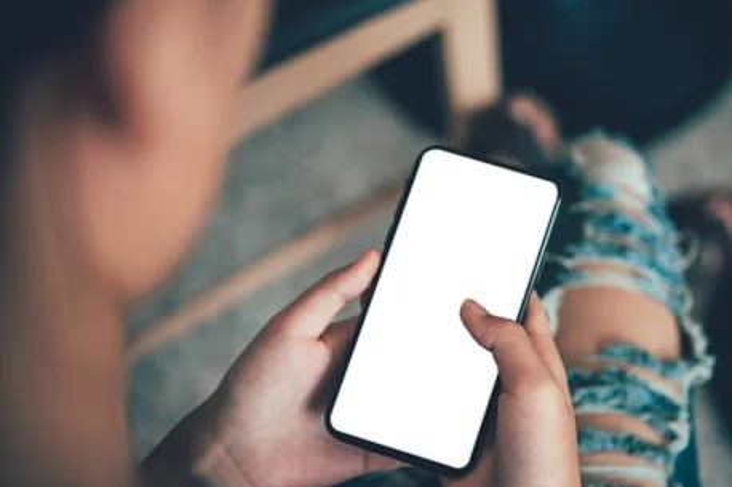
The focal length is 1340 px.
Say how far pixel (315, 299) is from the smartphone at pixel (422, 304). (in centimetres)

5.4

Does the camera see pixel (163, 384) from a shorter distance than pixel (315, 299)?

Nope.

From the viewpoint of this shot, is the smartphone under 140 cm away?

Yep.

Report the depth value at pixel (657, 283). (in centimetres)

73.6

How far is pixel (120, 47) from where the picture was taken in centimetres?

38.7

